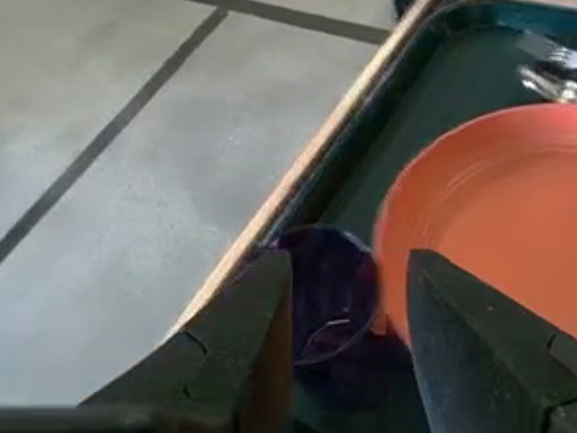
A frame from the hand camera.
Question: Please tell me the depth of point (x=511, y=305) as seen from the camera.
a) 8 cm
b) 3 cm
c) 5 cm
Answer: a

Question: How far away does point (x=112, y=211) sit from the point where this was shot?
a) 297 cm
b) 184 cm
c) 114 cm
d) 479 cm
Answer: b

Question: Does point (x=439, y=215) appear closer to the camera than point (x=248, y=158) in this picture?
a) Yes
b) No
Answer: a

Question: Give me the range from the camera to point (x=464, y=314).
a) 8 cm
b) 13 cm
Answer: a

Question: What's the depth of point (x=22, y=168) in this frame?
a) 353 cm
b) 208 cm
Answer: b

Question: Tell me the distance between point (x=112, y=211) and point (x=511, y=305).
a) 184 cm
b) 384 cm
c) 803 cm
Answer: a

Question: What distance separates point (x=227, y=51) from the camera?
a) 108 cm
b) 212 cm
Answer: b

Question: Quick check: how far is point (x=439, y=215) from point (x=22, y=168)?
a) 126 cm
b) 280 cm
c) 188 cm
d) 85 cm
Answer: c

